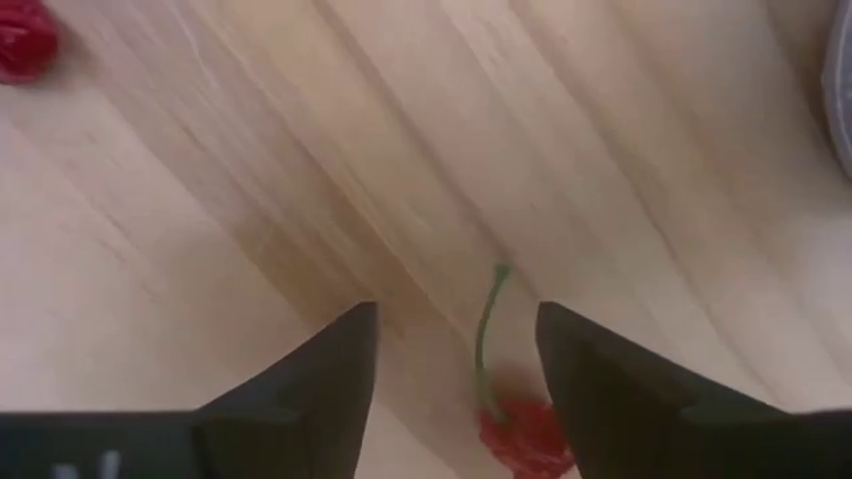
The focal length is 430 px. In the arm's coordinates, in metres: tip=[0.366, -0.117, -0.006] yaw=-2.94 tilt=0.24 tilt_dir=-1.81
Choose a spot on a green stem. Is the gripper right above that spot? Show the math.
Green stem: pixel (481, 349)
Spot straight below the gripper: (461, 311)
Error right in the image: about 0.006 m
Error up in the image: about -0.011 m
Image right, in the arm's axes = (cos(yaw), sin(yaw)) = (cos(-2.94), sin(-2.94)) = (-0.980, -0.200)
Image up, in the arm's axes = (-sin(yaw), cos(yaw)) = (0.200, -0.980)
Move = error right * image right + error up * image up = 0.006 * (-0.980, -0.200) + (-0.011) * (0.200, -0.980) = (-0.008, 0.010) m
Goal = tip + move = (0.366, -0.117) + (-0.008, 0.010) = (0.358, -0.107) m
Length of the move = sqrt((-0.008)^2 + 0.010^2) = 0.013 m
Lined up (within 0.02 m)? 0.013 < 0.02, so yes
